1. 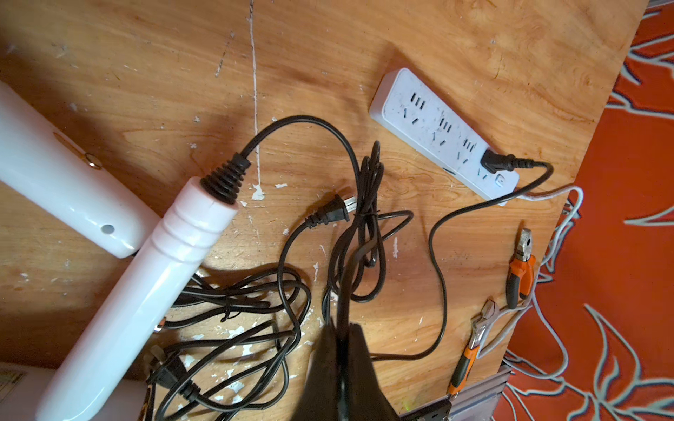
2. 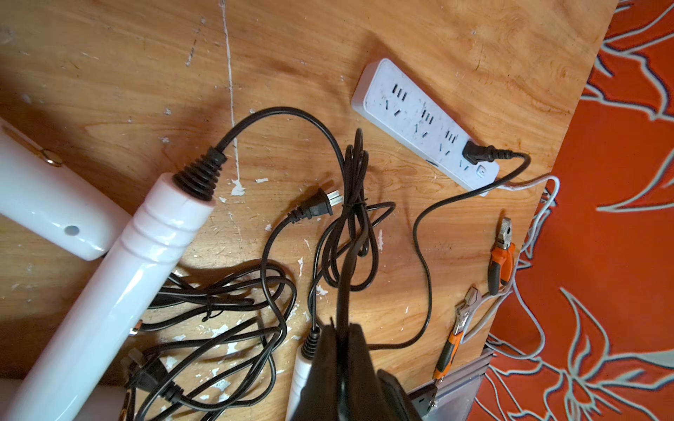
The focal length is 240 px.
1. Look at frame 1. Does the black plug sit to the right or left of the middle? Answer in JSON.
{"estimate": "right"}
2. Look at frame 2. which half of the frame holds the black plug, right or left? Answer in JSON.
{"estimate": "right"}
